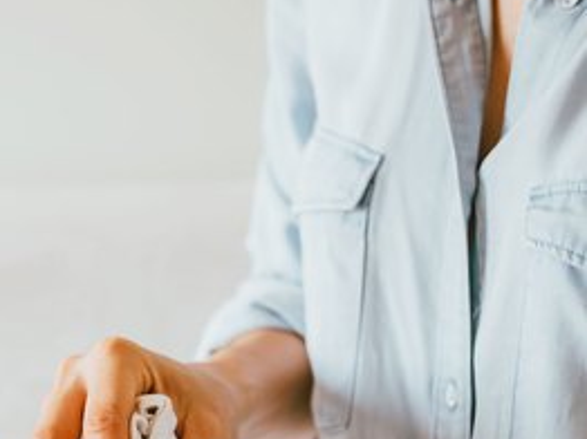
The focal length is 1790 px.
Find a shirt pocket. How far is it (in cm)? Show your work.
Pixel: (334, 265)
Edge pixels: (332, 431), (334, 135)
Size in the image = √((334 − 332)² + (431 − 135)²) = 296 px
Physical size ≈ 15.4 cm
Distance = focal length × physical size / size in the image = 1790 × 15.4 / 296 = 93.1 cm
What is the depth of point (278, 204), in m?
1.02
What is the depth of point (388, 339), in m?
0.92
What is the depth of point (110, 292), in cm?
110.8
